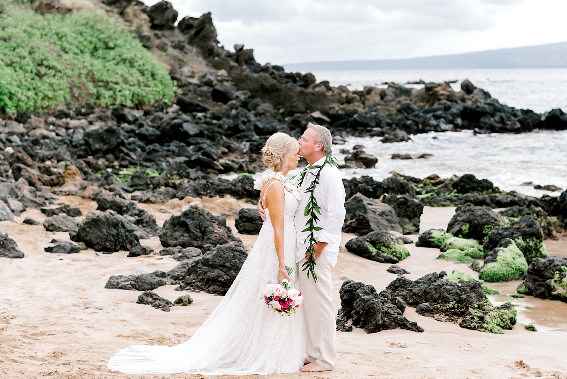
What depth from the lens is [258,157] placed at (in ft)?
71.7

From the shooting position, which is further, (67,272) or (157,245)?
(157,245)

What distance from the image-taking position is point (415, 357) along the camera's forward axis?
514 centimetres

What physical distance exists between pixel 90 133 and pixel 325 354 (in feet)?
56.2

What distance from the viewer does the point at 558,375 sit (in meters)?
4.74

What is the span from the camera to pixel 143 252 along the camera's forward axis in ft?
29.0

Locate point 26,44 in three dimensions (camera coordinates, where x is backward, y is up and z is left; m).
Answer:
(-27.66, 7.00, 12.44)

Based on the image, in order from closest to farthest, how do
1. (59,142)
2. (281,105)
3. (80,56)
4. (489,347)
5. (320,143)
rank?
1. (320,143)
2. (489,347)
3. (59,142)
4. (80,56)
5. (281,105)

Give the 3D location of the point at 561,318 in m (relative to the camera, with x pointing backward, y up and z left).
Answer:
(-6.89, -1.59, -3.44)

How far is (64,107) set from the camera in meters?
26.9

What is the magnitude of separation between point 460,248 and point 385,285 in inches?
95.5

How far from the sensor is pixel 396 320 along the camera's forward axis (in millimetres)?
6183

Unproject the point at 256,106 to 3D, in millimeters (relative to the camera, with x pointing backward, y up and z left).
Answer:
(-34646, 5053, 1643)

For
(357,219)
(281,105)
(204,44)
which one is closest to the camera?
(357,219)

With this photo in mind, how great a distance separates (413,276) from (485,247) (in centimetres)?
197

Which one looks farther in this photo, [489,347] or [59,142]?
[59,142]

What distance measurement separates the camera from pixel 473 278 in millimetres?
8286

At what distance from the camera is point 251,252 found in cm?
482

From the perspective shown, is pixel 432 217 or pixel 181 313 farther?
pixel 432 217

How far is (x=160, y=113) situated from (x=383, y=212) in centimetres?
1897

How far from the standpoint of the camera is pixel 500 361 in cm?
514

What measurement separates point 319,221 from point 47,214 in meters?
7.98

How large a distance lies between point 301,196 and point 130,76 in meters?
28.4
